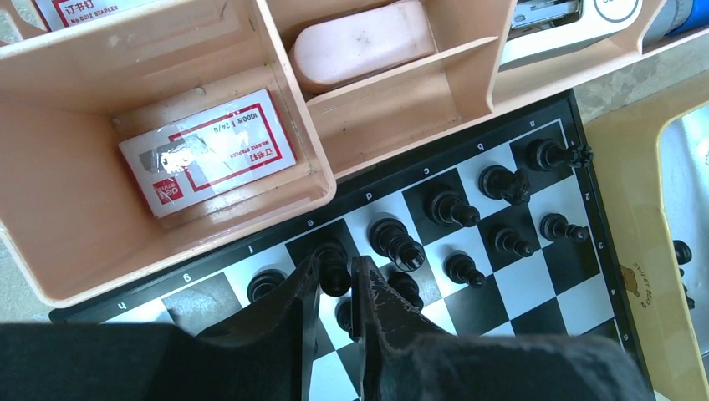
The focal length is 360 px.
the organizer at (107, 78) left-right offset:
left by 8 cm
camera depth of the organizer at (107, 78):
12 cm
